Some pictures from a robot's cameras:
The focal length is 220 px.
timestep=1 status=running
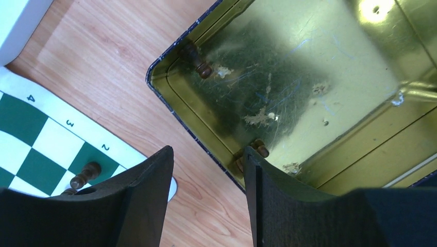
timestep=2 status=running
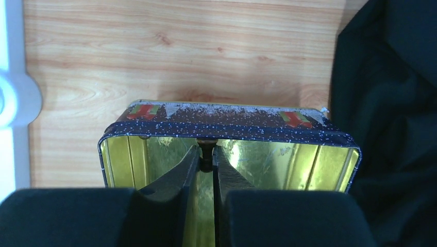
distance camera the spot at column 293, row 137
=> Its depth is about 0.132 metres.
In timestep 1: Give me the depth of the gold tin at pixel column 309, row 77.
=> 0.181 metres.
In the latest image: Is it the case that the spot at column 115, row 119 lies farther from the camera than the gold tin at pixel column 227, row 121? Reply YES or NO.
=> YES
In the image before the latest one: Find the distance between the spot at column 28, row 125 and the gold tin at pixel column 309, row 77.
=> 0.248 metres or so.
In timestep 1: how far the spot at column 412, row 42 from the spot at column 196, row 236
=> Estimated: 0.257 metres.
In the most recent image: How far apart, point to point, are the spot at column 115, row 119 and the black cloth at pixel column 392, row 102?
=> ~0.270 metres
